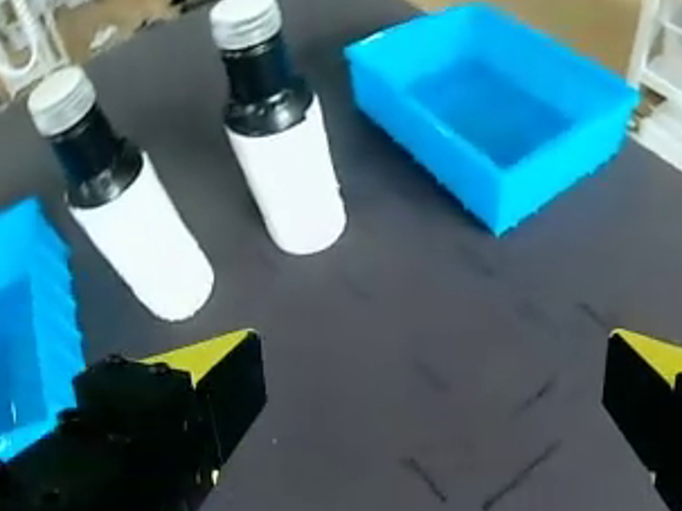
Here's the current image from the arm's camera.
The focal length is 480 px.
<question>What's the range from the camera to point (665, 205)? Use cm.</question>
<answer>roughly 33.6 centimeters</answer>
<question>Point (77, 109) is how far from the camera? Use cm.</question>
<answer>roughly 22.2 centimeters</answer>
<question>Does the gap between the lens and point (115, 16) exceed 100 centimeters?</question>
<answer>yes</answer>
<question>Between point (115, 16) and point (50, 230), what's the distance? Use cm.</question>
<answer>roughly 307.6 centimeters</answer>
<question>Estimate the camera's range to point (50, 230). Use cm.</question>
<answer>roughly 39.2 centimeters</answer>
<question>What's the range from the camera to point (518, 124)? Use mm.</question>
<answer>roughly 420 millimeters</answer>
